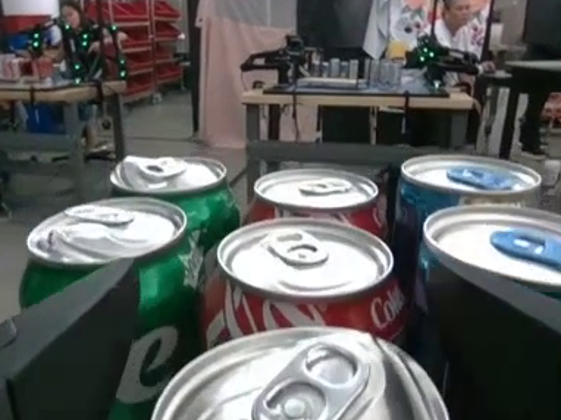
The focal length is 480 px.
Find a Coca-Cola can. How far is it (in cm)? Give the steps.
Pixel: (304, 270)
Endpoints: (211, 283), (396, 279)
Size in the image = sqrt((396 - 211)^2 + (283 - 279)^2) = 185 px
True size ≈ 5.3 cm
Depth = focal length * true size / size in the image = 480 * 5.3 / 185 = 13.8 cm
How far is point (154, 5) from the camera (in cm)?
613.8
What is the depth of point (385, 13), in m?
4.11
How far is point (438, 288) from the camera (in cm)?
10.2
